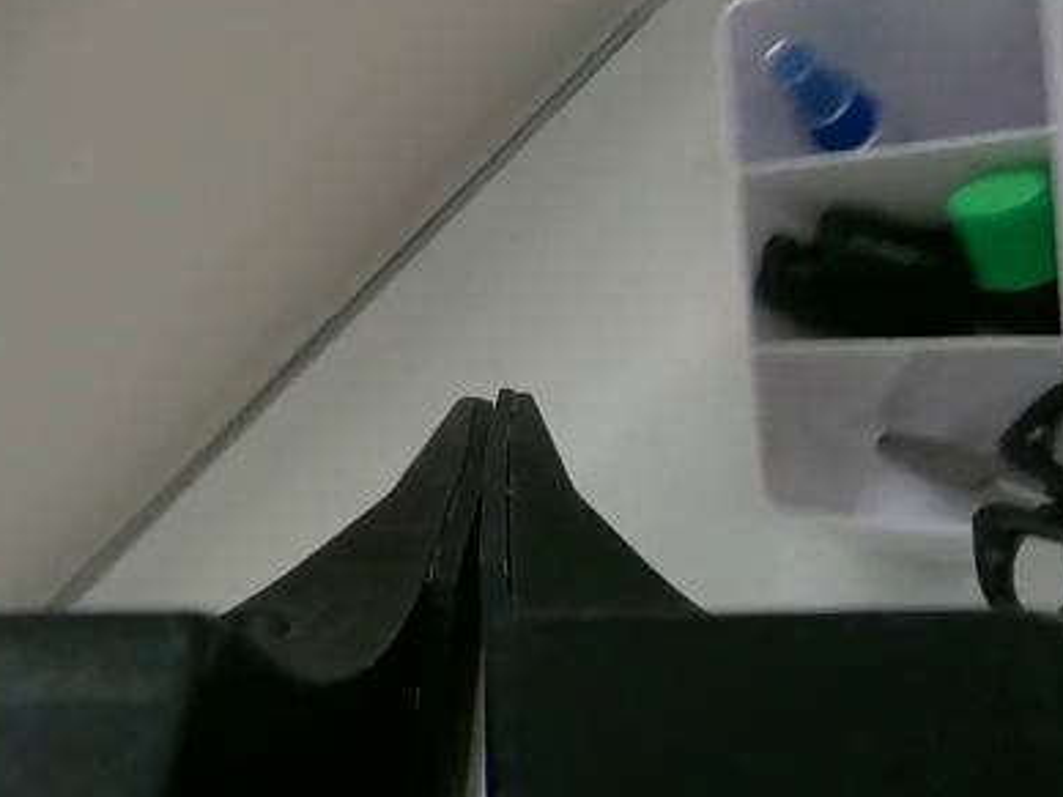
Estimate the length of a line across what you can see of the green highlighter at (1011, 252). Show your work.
Actual size: about 2.2 cm
Edges: (969, 256), (1056, 248)
Size in pixels = sqrt((1056 - 969)^2 + (256 - 248)^2) = 87 px
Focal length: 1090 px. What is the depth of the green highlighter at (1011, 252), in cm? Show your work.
Distance from the camera = focal length * actual size / size in pixels = 1090 * 2.2 / 87 = 27.6 cm
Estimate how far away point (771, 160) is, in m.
0.333
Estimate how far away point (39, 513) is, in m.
0.638
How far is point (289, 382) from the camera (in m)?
0.621
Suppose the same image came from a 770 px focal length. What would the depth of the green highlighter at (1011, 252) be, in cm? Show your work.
Distance from the camera = focal length * actual size / size in pixels = 770 * 2.2 / 87 = 19.5 cm
